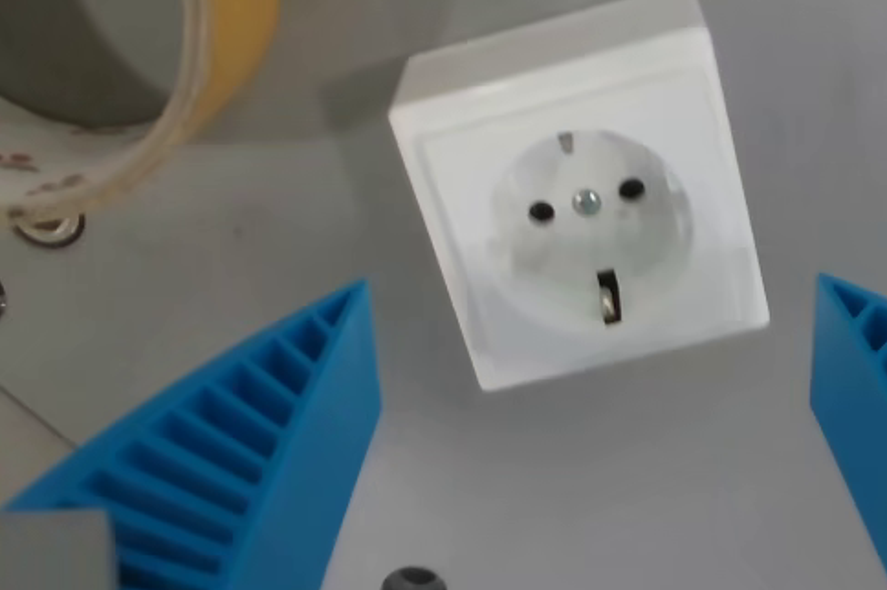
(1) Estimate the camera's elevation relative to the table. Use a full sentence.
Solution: The camera is 24.5 cm above the table.
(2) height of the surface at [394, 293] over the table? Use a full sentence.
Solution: Relative to the table, the height of the surface at [394, 293] is 0.0 cm.
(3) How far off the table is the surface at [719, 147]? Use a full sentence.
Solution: Relative to the table, the height of the surface at [719, 147] is 4.7 cm.
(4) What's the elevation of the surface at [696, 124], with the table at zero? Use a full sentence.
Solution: Measured up from the table, the surface at [696, 124] is at 4.7 cm.
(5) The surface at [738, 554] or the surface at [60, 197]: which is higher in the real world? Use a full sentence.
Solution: The one that's higher is the surface at [60, 197].
